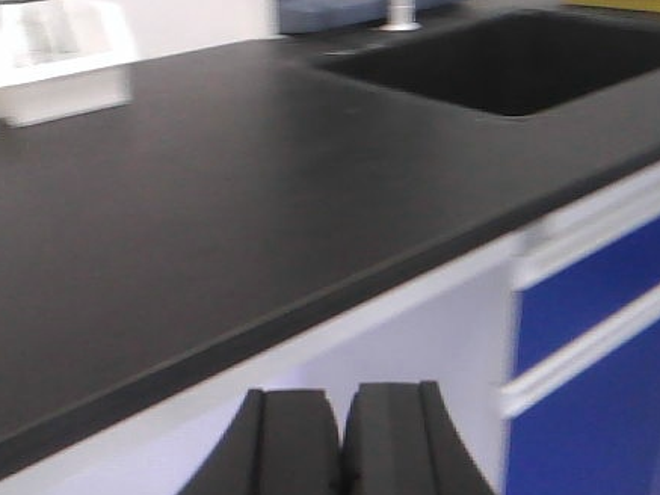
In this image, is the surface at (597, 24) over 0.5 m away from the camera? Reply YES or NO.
YES
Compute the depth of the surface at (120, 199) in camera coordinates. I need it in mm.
657 mm
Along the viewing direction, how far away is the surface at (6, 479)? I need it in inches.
15.8 in
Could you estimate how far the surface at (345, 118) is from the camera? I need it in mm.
828 mm
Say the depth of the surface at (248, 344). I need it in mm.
471 mm
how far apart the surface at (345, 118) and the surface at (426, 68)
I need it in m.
0.435 m
